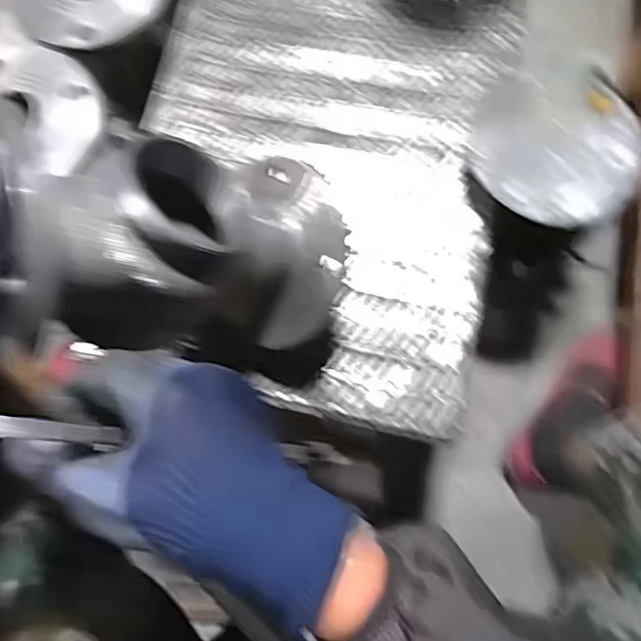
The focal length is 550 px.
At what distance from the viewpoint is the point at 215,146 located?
60.2cm

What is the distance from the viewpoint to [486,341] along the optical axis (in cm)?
75.8

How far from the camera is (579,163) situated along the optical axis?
0.55 meters

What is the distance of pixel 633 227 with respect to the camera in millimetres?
665

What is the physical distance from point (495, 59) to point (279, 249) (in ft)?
1.19

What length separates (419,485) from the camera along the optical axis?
699mm

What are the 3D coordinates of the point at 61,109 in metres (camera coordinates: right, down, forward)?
(-0.263, -0.214, 0.533)

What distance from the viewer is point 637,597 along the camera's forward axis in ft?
1.23

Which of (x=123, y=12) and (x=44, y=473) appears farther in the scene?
(x=123, y=12)

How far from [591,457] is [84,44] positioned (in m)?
0.66

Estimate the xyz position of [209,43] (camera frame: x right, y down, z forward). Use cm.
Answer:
(-13.1, -32.8, 62.7)

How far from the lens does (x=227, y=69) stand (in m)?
0.62

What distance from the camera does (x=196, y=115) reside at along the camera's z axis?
1.999 ft

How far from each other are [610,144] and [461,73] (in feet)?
0.59

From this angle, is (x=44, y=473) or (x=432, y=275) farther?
(x=432, y=275)

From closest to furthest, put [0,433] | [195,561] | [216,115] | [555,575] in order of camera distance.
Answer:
[0,433] < [195,561] < [216,115] < [555,575]

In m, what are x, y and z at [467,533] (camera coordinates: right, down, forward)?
(0.183, 0.266, 0.732)

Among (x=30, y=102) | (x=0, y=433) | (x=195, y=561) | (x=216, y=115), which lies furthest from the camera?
(x=216, y=115)

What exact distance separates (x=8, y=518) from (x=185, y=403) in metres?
0.15

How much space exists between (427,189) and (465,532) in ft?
1.42

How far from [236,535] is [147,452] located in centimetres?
5.1

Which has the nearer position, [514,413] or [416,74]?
[416,74]

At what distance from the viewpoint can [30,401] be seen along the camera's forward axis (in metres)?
0.24
